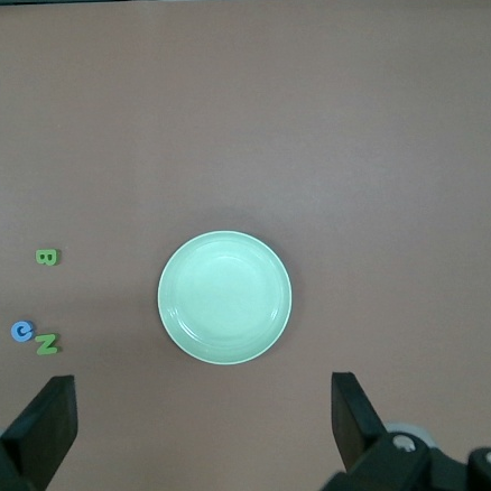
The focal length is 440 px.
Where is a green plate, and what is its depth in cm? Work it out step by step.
Location: (223, 292)
Edge pixels: (158, 297), (290, 297)
Size in pixels = 290 - 158 = 132 px
Actual size ~ 19.7 cm
Distance = focal length * actual size / size in pixels = 440 * 19.7 / 132 = 65.7 cm
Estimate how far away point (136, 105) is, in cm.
67.2
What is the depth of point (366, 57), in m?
0.670
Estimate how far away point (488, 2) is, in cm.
66.9
